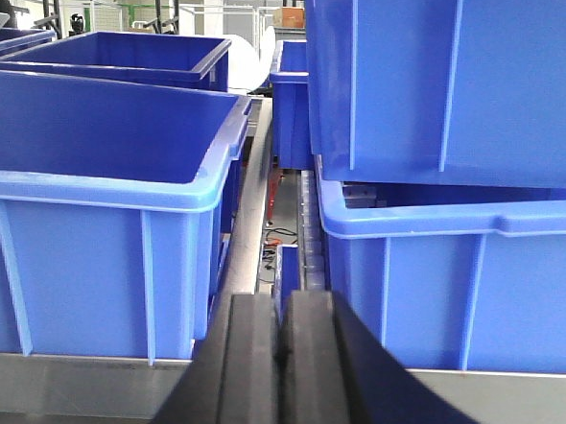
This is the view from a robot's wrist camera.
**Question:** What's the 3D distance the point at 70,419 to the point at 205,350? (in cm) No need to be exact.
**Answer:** Approx. 38 cm.

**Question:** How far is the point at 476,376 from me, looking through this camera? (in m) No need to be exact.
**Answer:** Approx. 0.39 m.

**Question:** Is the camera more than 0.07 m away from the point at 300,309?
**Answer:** Yes.

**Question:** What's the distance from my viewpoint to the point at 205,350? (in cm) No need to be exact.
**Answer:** Approx. 9 cm.

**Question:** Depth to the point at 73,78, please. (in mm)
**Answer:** Approx. 614 mm.

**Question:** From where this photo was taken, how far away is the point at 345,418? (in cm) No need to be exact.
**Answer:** Approx. 8 cm.

